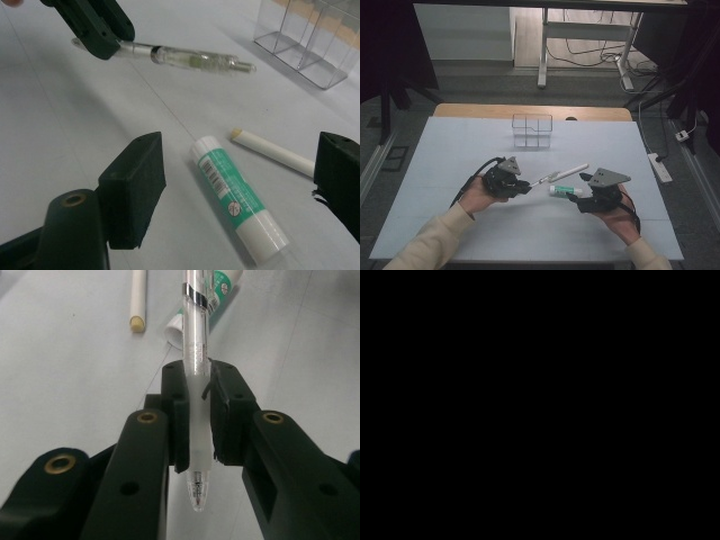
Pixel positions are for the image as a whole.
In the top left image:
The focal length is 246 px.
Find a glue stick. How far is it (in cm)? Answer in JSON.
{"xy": [239, 198], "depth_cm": 16.4}
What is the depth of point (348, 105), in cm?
27.7
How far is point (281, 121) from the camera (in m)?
0.249
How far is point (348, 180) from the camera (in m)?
0.080
